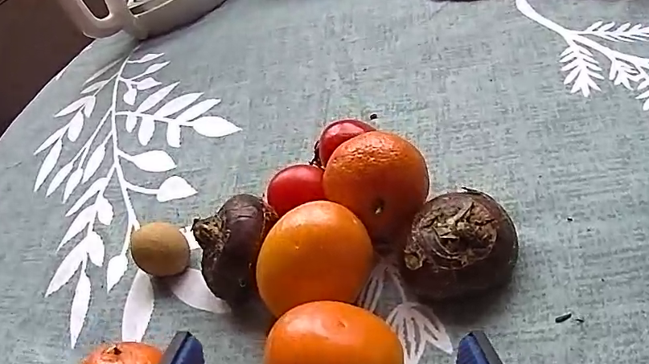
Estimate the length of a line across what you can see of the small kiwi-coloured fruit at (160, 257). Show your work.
Real size ≈ 2.6 cm
Edges: (160, 222), (160, 278)
Apparent size = 278 - 222 = 56 px
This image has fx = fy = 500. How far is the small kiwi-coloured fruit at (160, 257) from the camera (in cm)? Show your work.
Depth = focal length * real size / apparent size = 500 * 2.6 / 56 = 23.2 cm
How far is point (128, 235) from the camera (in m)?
0.257
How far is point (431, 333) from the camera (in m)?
0.160
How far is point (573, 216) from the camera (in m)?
0.168
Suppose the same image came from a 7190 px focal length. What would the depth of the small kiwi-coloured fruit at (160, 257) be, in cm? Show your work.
Depth = focal length * real size / apparent size = 7190 * 2.6 / 56 = 333.8 cm
